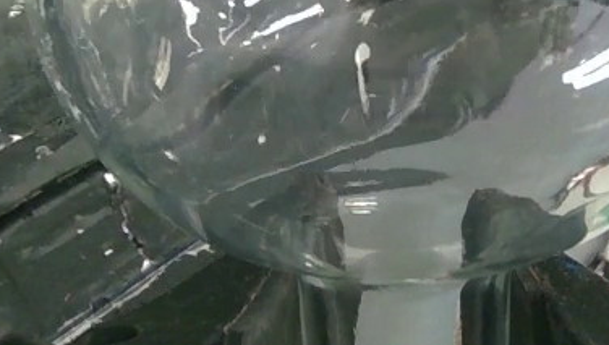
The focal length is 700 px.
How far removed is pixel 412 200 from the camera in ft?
0.259

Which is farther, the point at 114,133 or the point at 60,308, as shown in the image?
the point at 60,308

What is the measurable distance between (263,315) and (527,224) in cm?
3.3

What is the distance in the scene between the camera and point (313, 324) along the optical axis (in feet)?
0.351

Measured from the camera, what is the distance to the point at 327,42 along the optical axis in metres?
0.073

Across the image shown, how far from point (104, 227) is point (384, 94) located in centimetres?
28.3

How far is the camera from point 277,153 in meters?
0.079

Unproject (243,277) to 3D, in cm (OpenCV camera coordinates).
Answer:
(-0.8, 1.4, 9.7)

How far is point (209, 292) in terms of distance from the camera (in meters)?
0.092

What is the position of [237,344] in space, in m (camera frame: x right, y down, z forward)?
(-0.006, 0.017, 0.075)

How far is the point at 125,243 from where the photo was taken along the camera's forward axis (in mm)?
347

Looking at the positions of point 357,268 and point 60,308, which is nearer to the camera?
point 357,268

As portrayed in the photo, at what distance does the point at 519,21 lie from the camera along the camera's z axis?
6.9cm

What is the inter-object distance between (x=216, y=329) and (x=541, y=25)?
1.85 inches

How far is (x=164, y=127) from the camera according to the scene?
0.083 meters

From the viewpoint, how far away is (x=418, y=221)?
0.263 ft

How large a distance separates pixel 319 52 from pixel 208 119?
0.049 ft

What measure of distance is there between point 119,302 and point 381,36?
311mm

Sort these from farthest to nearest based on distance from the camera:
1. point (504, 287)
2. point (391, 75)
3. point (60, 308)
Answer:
point (60, 308) > point (504, 287) > point (391, 75)

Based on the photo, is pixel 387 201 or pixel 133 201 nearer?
pixel 387 201

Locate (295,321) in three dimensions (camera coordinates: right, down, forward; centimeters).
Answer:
(-0.1, 2.1, 10.4)

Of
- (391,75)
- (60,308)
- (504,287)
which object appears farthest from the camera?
(60,308)

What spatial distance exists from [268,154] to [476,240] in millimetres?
26
